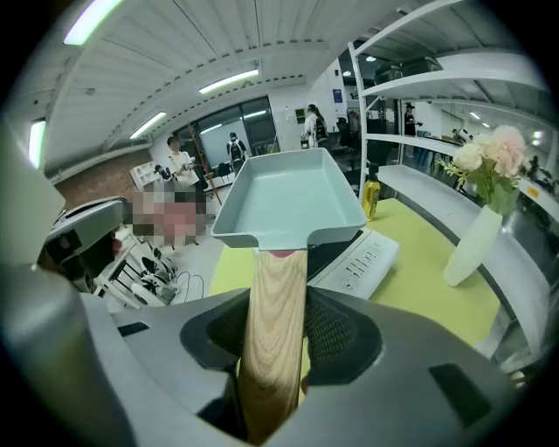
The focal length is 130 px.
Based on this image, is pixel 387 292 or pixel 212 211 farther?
pixel 212 211

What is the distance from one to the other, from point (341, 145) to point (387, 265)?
4252 mm

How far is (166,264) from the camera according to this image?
1352 mm

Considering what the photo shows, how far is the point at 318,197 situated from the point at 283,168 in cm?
9.0

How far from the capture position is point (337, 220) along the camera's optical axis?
14.2cm

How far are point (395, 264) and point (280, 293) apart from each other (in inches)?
14.36

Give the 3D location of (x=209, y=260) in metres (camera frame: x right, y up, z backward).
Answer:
(-0.949, -0.495, -1.579)

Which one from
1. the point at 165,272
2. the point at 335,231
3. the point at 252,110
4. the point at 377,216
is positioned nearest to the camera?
the point at 335,231

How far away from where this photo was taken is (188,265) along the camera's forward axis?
61.22 inches

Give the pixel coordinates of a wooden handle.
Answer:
(275, 323)

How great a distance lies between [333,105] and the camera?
3.132 m

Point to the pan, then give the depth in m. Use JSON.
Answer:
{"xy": [288, 197], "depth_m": 0.176}

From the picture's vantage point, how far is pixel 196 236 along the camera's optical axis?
2.104m

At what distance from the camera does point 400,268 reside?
26.5 centimetres

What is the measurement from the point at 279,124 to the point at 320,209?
4078 mm

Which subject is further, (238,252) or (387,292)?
(238,252)

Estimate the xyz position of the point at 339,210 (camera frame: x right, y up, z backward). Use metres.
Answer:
(0.068, 0.014, -0.148)

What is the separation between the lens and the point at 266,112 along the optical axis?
11.020 feet

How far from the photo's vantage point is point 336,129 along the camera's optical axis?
11.555ft
